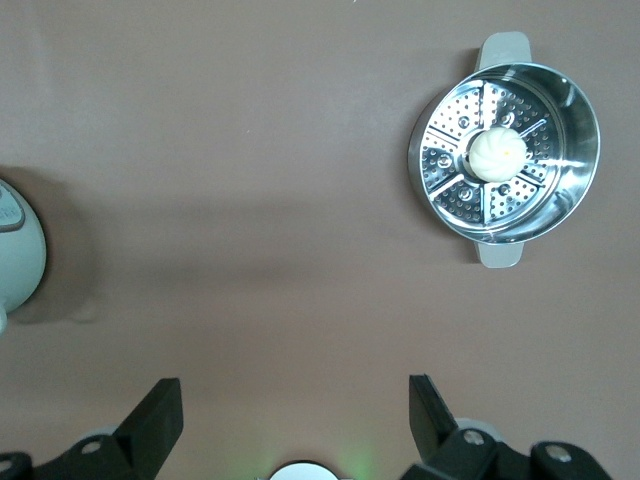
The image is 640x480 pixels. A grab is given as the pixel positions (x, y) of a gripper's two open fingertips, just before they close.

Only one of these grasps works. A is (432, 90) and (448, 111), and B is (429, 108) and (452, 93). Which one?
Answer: A

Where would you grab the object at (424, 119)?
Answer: [[435, 236], [458, 211]]

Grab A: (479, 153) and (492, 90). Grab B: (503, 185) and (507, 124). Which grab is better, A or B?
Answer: B

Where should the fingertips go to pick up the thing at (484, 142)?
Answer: [[490, 186], [498, 123]]

